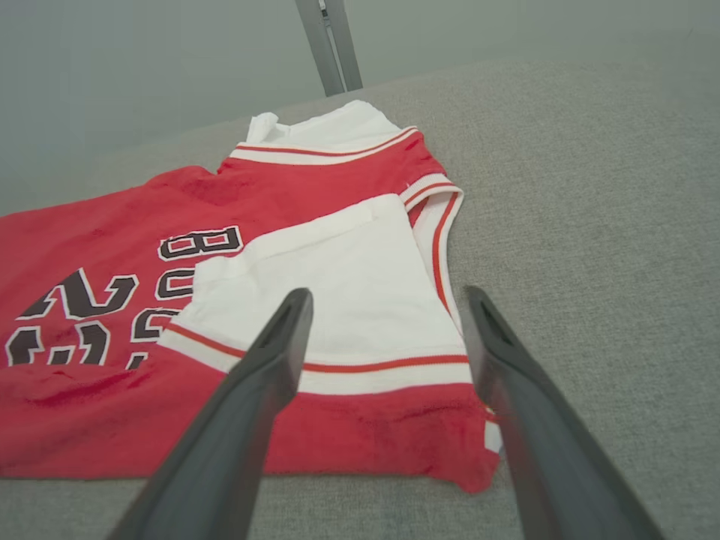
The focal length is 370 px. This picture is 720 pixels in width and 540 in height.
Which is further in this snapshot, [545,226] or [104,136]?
[104,136]

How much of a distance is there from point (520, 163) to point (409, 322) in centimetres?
14.5

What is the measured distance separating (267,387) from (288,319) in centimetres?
2.1

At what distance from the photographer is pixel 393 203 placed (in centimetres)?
22.9

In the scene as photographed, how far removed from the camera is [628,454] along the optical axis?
0.445 feet

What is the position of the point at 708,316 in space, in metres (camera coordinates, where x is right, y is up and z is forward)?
(0.154, -0.020, 0.155)

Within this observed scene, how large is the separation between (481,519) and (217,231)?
0.23 metres

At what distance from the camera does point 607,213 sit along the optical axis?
0.662 ft

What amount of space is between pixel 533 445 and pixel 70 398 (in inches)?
9.12

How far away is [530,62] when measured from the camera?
1.205 ft

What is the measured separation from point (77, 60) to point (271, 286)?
78.8cm

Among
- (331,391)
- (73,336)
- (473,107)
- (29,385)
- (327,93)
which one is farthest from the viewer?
(327,93)

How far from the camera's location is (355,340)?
18.2 centimetres

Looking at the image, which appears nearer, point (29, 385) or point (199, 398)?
point (199, 398)

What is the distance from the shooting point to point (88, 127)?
78.3 centimetres

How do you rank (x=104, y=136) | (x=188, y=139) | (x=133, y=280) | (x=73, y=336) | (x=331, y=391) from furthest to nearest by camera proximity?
(x=104, y=136)
(x=188, y=139)
(x=133, y=280)
(x=73, y=336)
(x=331, y=391)

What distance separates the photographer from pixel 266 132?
1.075ft

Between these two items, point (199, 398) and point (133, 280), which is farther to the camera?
point (133, 280)

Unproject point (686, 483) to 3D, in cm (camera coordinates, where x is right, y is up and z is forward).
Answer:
(11.9, -7.8, 12.6)

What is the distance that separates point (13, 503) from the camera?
190 millimetres

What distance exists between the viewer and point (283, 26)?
2.094ft

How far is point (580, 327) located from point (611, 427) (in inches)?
1.72

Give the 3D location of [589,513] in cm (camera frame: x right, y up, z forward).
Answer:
(3.4, -3.6, 5.3)
